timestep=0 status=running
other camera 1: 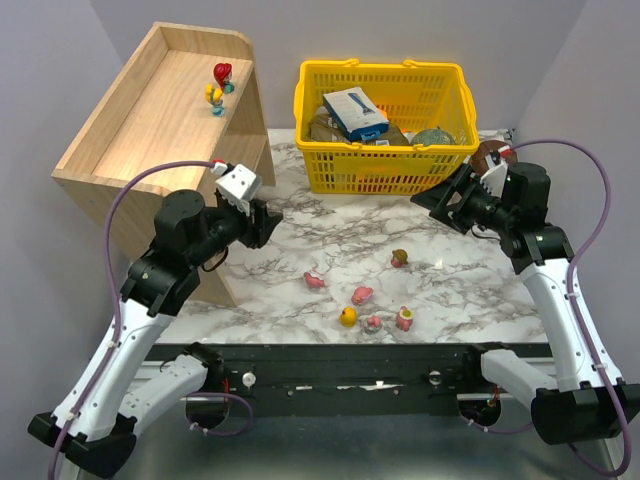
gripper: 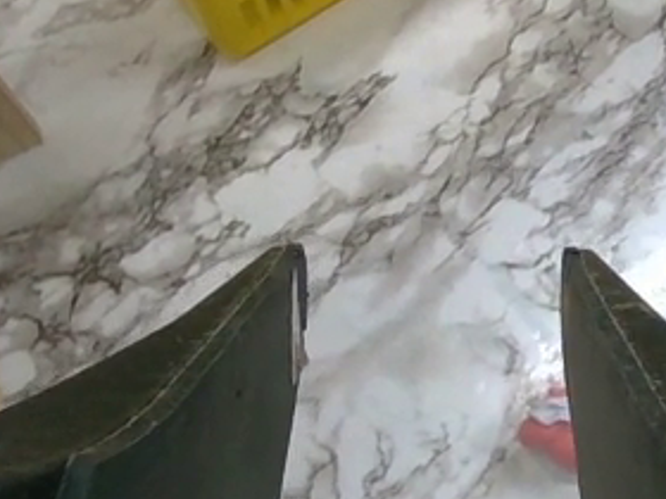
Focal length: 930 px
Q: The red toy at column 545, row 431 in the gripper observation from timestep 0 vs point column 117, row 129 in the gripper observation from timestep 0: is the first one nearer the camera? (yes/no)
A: Yes
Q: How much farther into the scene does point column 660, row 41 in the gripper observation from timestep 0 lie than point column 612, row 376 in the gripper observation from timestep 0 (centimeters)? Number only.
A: 44.2
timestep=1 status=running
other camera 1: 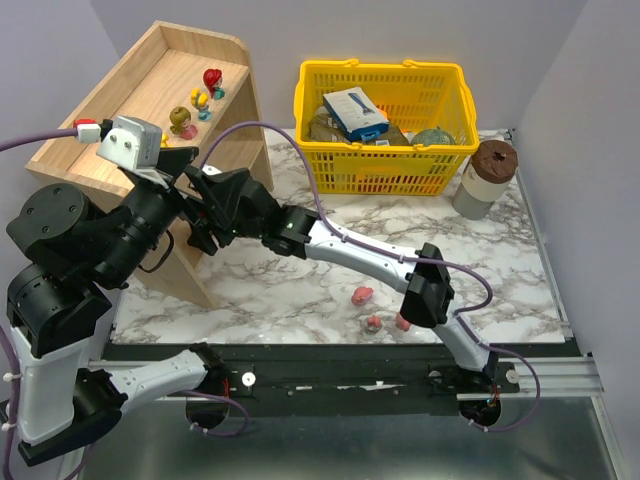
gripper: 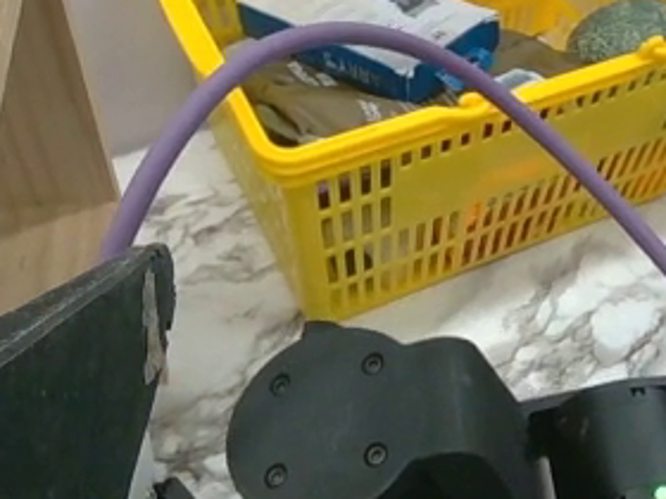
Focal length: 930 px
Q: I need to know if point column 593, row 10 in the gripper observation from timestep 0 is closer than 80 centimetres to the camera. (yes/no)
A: Yes
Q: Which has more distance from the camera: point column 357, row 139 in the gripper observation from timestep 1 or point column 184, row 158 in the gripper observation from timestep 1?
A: point column 184, row 158 in the gripper observation from timestep 1
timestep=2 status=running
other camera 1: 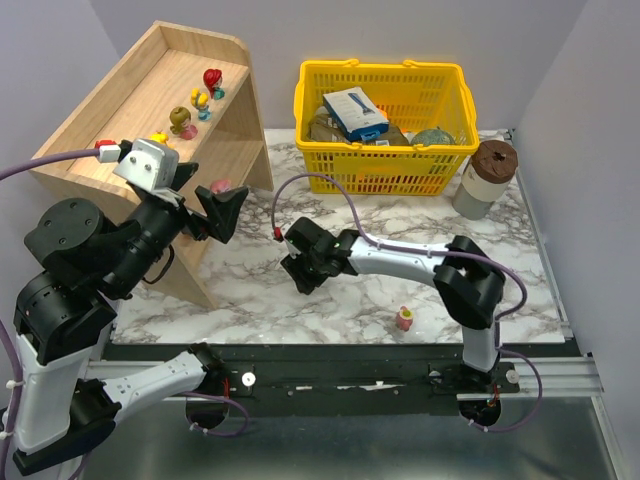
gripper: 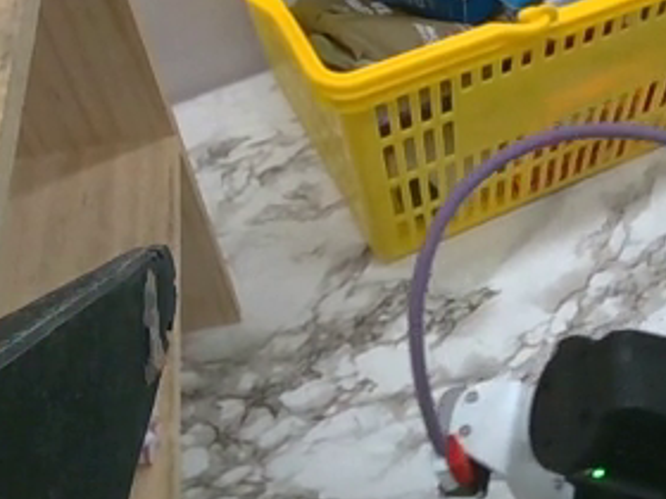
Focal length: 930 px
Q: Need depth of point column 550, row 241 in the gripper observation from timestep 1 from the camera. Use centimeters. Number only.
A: 83.7
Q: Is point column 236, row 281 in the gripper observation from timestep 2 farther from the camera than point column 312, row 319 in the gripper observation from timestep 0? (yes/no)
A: Yes
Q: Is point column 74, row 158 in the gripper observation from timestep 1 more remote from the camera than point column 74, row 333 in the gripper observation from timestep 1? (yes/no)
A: Yes
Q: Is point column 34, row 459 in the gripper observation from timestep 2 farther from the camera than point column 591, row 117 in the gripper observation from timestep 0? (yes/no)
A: No
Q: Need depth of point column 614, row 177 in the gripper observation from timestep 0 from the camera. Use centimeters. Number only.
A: 50.5
